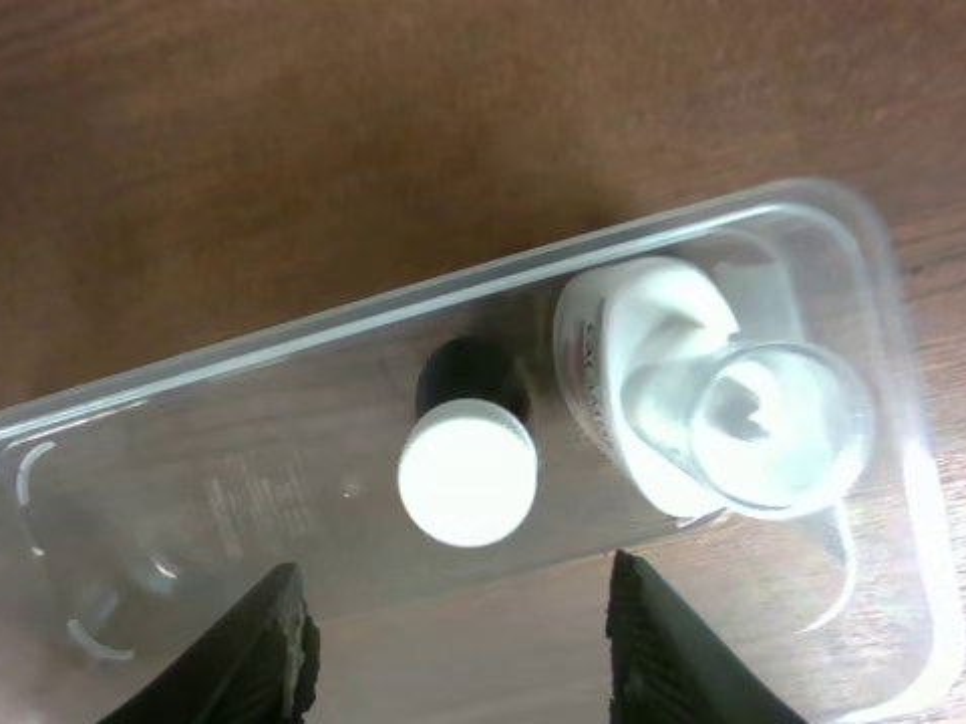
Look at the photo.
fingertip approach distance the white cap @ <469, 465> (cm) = 5.5
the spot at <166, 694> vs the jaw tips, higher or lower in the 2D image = lower
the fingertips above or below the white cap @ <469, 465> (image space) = below
